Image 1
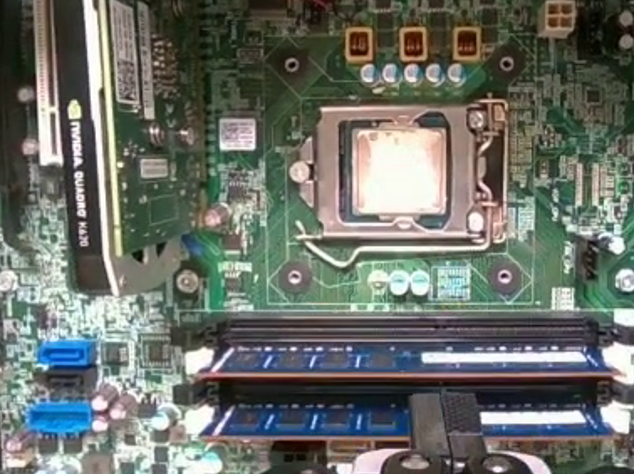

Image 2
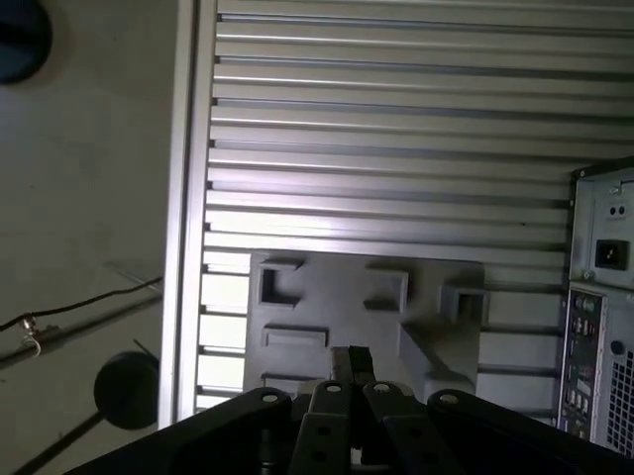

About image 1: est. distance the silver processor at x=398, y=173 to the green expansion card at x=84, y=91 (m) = 0.105
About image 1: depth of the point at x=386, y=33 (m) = 0.227
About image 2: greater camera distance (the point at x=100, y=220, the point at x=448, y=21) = point at x=100, y=220
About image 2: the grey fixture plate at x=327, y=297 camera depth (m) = 0.363
